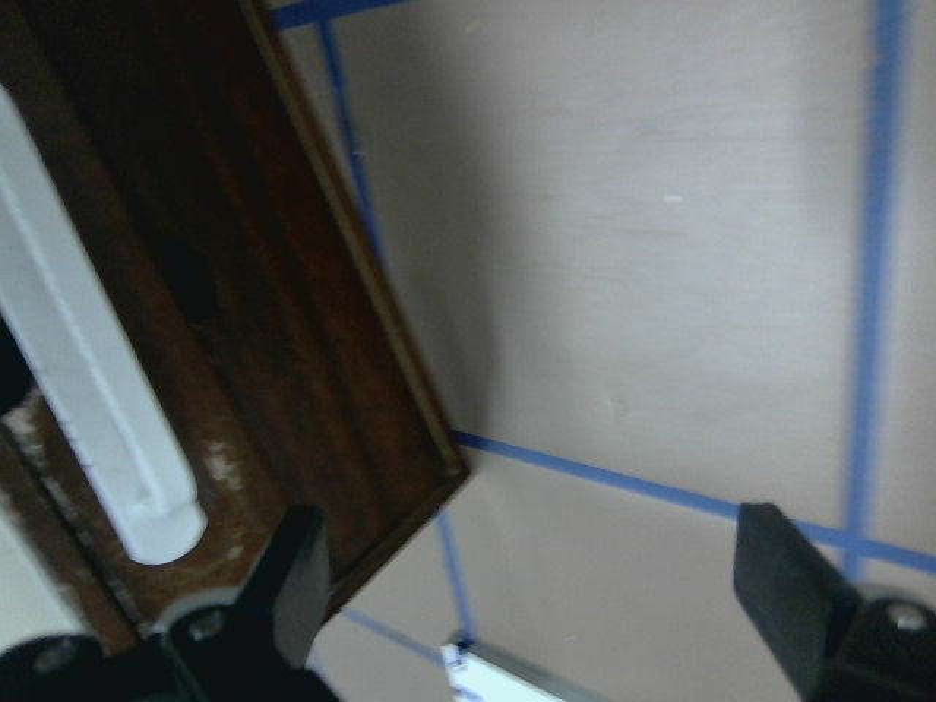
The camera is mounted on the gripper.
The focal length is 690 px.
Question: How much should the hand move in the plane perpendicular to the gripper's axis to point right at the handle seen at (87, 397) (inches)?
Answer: Left 6.0 inches; up 0.2 inches

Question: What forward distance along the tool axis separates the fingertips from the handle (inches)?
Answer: Approx. 3.2 inches

